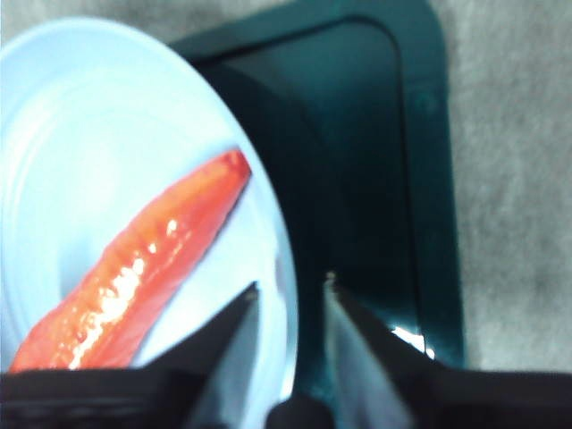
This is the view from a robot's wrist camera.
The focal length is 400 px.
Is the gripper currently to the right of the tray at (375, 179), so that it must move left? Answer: No.
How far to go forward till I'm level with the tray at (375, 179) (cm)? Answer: 2 centimeters from the fingertips.
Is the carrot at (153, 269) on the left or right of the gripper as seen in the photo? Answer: For the carrot at (153, 269), it's left.
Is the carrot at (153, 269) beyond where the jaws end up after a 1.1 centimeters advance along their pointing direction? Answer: Yes.
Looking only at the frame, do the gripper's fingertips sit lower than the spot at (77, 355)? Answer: No.
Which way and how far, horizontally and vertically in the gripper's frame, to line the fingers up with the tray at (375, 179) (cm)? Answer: In the gripper's own frame, pointing the fingers straight at the tray at (375, 179) calls for a shift of 3 centimeters to the right and 4 centimeters up.
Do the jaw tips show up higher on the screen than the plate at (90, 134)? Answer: No.
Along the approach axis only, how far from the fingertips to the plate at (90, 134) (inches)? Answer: Roughly 3 inches.
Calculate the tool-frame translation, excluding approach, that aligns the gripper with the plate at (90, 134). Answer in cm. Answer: Aligning the claw with the plate at (90, 134) in the gripper's frame takes 9 centimeters to the left and 4 centimeters up.
